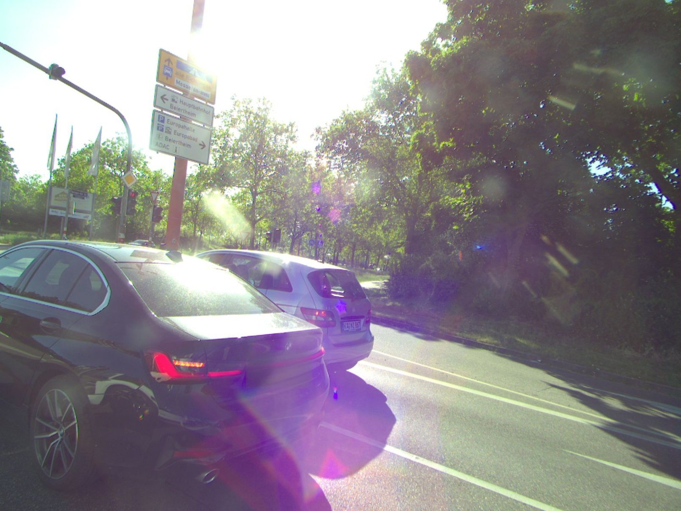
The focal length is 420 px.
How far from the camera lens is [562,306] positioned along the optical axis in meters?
12.6

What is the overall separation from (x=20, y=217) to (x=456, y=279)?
65.6 meters

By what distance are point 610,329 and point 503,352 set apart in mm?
3243

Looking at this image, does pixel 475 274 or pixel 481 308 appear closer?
pixel 481 308

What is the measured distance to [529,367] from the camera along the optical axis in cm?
920

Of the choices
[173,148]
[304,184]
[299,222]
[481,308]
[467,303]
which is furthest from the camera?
[299,222]

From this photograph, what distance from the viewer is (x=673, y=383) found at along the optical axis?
8627 millimetres

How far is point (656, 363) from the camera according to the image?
406 inches

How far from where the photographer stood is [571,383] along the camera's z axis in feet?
26.5

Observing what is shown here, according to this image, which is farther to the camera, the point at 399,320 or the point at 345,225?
the point at 345,225

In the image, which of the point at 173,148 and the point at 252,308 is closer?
the point at 252,308

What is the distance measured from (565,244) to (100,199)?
38122mm

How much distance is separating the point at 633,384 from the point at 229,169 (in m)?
35.1

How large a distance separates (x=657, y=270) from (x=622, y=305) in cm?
207

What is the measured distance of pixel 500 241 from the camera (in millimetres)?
16488

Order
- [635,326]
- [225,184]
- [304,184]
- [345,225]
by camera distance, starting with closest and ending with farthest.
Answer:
[635,326]
[345,225]
[304,184]
[225,184]

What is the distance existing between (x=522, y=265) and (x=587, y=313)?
365 cm

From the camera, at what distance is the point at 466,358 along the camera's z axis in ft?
30.3

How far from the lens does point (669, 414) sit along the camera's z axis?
22.3 ft

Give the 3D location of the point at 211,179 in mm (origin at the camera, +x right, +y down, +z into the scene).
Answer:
(-11425, -6514, 36944)

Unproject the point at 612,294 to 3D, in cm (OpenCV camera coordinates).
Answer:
(794, 110, 1264)

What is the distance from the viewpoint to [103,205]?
130 feet

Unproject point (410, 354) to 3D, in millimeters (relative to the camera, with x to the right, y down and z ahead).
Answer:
(1448, 1975, 8697)
